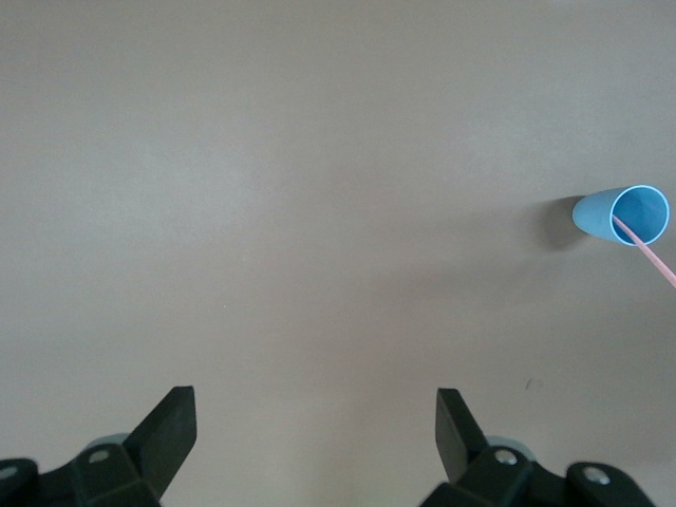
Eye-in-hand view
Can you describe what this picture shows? A light blue cup with a pink stick or straw in it is on a plain pale surface, with two black gripper fingers at the bottom edge of the view.
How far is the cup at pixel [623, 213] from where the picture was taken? 57.6 cm
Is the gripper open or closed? The gripper is open.
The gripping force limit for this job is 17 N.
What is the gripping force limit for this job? The gripping force limit is 17 N.
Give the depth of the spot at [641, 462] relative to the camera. 68.3 cm
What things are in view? Blue cup, pink stick or straw, black gripper fingers
